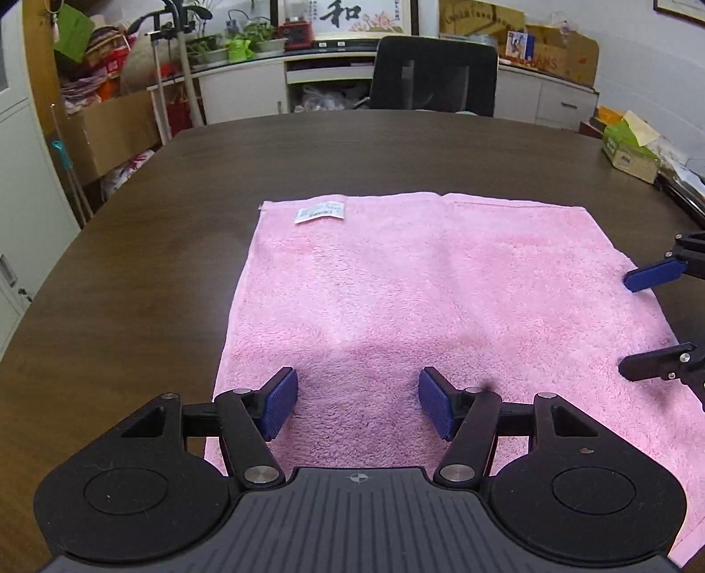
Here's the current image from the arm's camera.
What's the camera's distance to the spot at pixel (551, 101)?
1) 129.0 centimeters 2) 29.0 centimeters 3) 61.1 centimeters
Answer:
1)
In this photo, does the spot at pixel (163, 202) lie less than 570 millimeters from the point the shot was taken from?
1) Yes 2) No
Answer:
1)
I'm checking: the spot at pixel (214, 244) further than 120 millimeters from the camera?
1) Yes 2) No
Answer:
1)
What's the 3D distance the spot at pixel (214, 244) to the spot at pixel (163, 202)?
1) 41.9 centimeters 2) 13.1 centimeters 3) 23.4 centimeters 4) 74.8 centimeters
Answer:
2)
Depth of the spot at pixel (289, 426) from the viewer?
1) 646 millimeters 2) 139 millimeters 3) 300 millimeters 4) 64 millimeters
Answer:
2)
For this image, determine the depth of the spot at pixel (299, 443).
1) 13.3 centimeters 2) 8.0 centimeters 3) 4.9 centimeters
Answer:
1)
